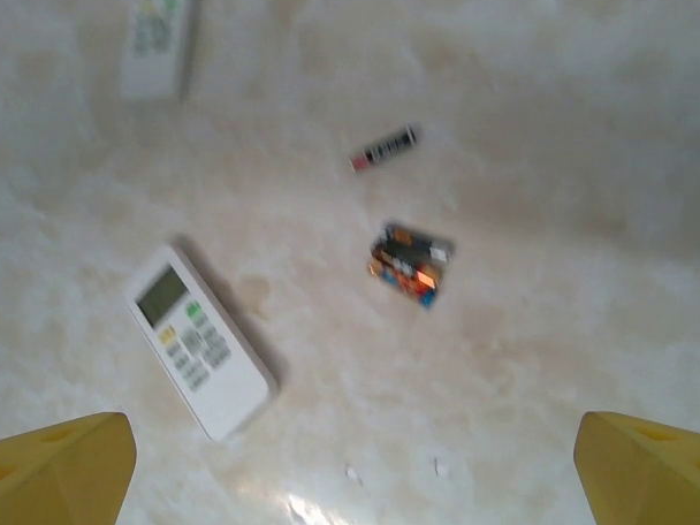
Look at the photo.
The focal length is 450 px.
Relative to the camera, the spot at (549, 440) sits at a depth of 22.4 cm.
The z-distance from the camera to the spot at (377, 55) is 29.5 cm.
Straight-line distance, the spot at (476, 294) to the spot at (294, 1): 24.7 cm.
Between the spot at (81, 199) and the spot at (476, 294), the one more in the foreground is the spot at (476, 294).
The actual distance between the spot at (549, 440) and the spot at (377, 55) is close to 24.9 cm.
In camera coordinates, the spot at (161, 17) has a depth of 35.1 cm.
